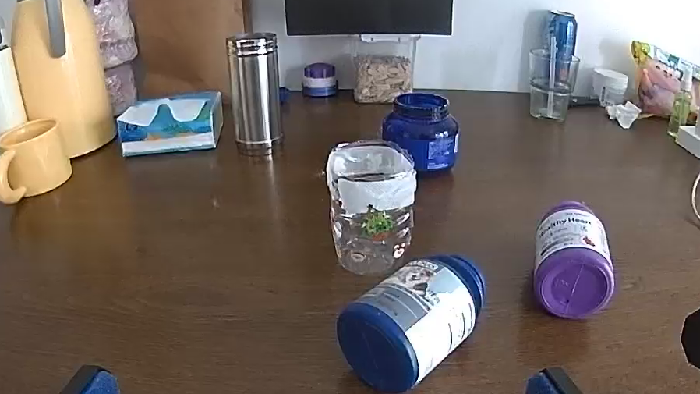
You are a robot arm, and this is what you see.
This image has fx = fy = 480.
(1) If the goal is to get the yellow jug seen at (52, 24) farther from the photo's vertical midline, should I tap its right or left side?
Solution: right
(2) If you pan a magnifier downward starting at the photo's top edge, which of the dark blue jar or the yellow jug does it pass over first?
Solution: the yellow jug
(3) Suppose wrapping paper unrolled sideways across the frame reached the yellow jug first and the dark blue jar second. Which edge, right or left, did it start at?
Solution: left
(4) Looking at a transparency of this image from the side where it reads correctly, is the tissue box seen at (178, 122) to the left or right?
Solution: left
